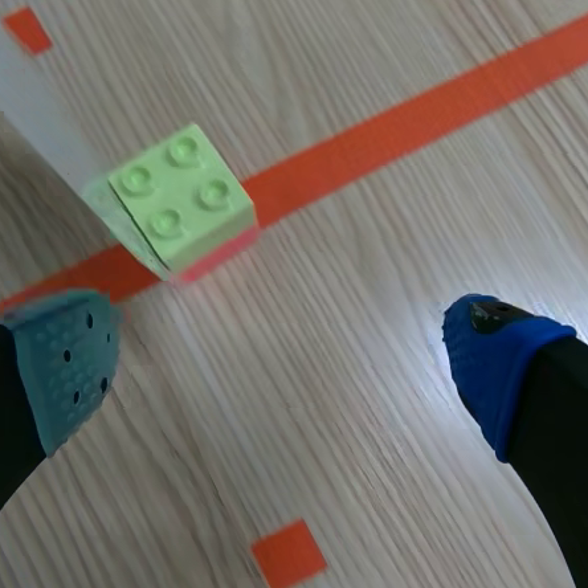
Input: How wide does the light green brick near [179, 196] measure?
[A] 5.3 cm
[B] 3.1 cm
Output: [B] 3.1 cm
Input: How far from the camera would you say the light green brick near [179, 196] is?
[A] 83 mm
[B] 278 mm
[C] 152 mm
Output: [C] 152 mm
